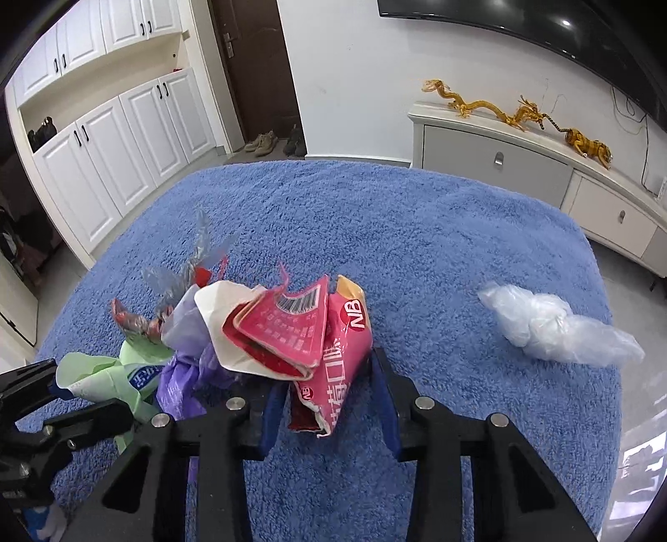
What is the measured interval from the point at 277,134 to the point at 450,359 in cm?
222.2

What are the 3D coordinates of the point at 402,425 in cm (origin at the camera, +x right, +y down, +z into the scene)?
(2.2, 4.2, 6.9)

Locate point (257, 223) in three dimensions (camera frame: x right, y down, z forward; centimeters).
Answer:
(-6.5, -6.0, 21.9)

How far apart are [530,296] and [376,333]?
0.09m

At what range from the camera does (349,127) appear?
1.07m

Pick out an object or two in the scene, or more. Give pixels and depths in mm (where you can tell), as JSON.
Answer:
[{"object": "white TV cabinet", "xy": [500, 159], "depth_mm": 639}, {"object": "crumpled clear plastic bag", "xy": [555, 325]}, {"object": "dark door", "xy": [254, 71]}, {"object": "pink snack packet", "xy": [334, 350], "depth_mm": 100}]

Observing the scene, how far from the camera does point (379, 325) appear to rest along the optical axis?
0.14 meters

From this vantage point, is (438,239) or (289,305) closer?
(289,305)

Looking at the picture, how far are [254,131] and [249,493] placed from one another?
95.24 inches

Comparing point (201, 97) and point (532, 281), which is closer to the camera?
point (532, 281)

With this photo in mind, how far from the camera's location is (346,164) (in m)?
0.27

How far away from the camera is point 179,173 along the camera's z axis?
5.333 feet

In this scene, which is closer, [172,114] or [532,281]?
[532,281]

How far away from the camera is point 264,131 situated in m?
1.85

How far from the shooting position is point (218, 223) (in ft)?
0.77

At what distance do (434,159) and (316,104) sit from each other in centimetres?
68.2

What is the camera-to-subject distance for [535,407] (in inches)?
3.54

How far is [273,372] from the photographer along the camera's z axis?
87mm
